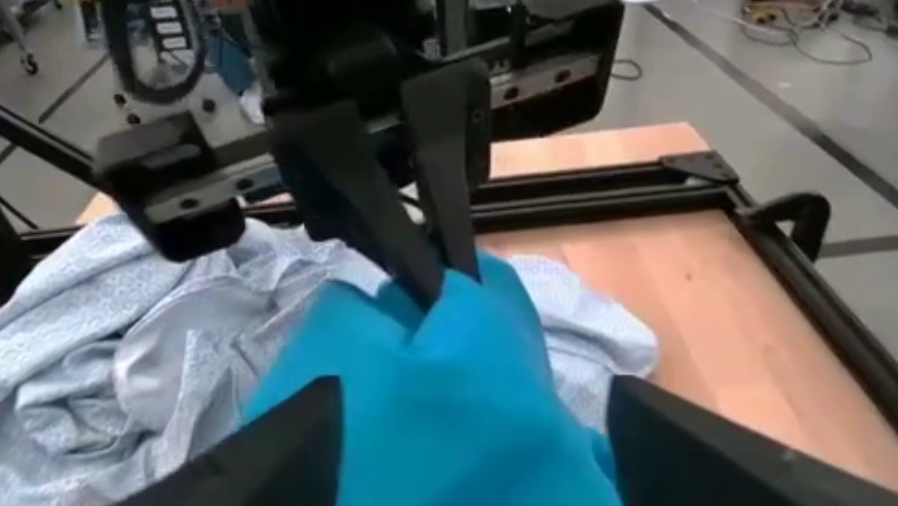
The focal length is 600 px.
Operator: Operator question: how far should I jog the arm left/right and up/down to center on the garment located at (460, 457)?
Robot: 0.001 m to the left / 0.027 m down
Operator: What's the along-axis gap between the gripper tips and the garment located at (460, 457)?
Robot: 0.025 m
